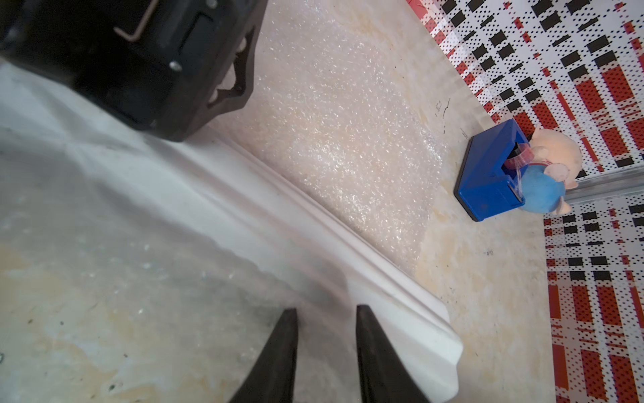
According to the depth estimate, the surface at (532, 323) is 38.6 centimetres from the camera.
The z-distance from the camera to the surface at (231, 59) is 9.3 centimetres.
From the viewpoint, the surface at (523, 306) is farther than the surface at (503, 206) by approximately 6.6 centimetres.
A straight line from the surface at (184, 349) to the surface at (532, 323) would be 52.1 centimetres long.
